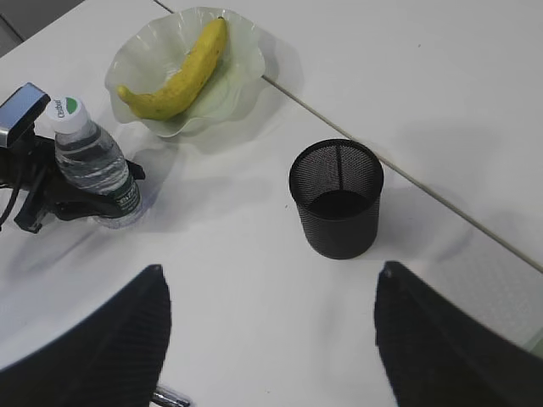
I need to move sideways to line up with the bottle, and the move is 7 inches left.
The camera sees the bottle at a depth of 16 inches.
